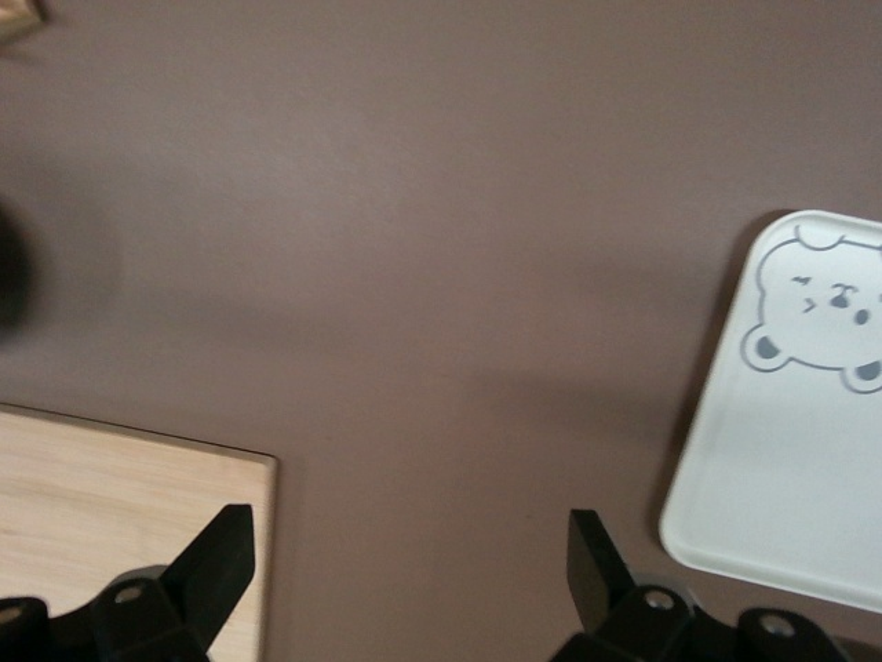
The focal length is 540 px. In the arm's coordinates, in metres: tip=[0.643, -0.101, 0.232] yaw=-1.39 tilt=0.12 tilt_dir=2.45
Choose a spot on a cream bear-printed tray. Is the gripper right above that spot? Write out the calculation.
Cream bear-printed tray: pixel (773, 504)
Spot straight below the gripper: (461, 368)
Offset right in the picture ~ 0.229 m
Offset up in the picture ~ -0.101 m
Picture right, in the arm's axes = (cos(yaw), sin(yaw)) = (cos(-1.39), sin(-1.39)) = (0.180, -0.984)
Picture up, in the arm's axes = (-sin(yaw), cos(yaw)) = (0.984, 0.180)
Move = offset right * picture right + offset up * picture up = 0.229 * (0.180, -0.984) + (-0.101) * (0.984, 0.180) = (-0.058, -0.244) m
Target = tip + move = (0.643, -0.101) + (-0.058, -0.244) = (0.585, -0.345) m
Distance to move = sqrt((-0.058)**2 + (-0.244)**2) = 0.251 m
Lined up (within 0.02 m)? 0.251 >= 0.02, so no
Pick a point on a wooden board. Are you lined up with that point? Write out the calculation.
Wooden board: pixel (102, 502)
Spot straight below the gripper: (461, 368)
Offset right in the picture ~ -0.294 m
Offset up in the picture ~ -0.112 m
Picture right, in the arm's axes = (cos(yaw), sin(yaw)) = (cos(-1.39), sin(-1.39)) = (0.180, -0.984)
Picture up, in the arm's axes = (-sin(yaw), cos(yaw)) = (0.984, 0.180)
Move = offset right * picture right + offset up * picture up = -0.294 * (0.180, -0.984) + (-0.112) * (0.984, 0.180) = (-0.163, 0.269) m
Target = tip + move = (0.643, -0.101) + (-0.163, 0.269) = (0.480, 0.168) m
Distance to move = sqrt((-0.163)**2 + 0.269**2) = 0.315 m
Lined up (within 0.02 m)? 0.315 >= 0.02, so no
